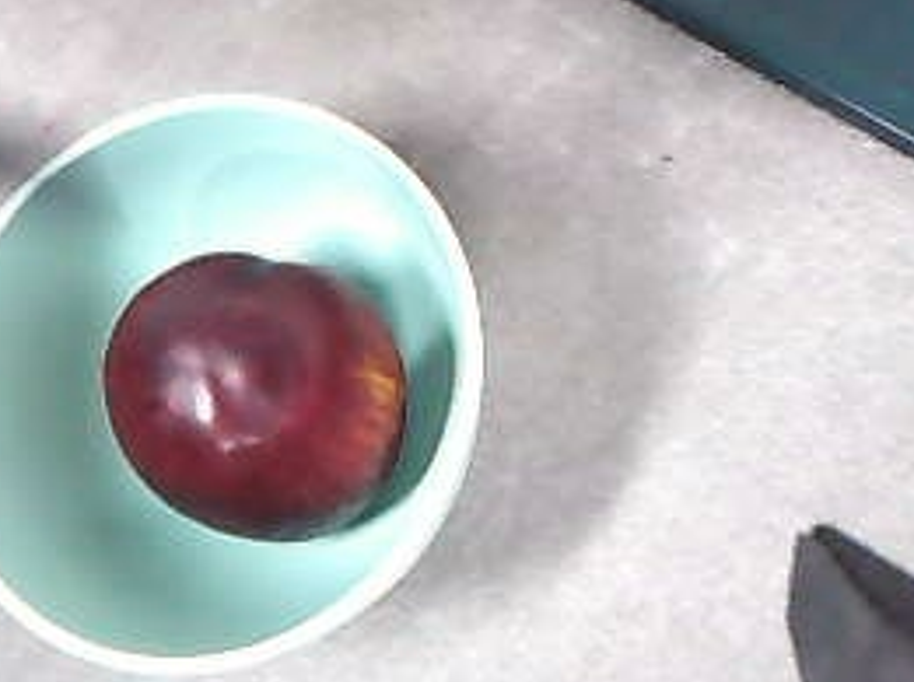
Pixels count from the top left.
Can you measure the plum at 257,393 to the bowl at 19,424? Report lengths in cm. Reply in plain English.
A string stretched from the plum at 257,393 to the bowl at 19,424 would measure 6.5 cm.

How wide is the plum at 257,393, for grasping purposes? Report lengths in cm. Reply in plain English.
To fit around the plum at 257,393, the fingers should spread 6.2 cm.

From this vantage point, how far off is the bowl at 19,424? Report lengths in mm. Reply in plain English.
The range from the camera to the bowl at 19,424 is 345 mm.

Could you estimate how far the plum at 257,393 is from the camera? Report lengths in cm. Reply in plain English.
From the viewpoint of this photo, the plum at 257,393 is 30.9 cm away.

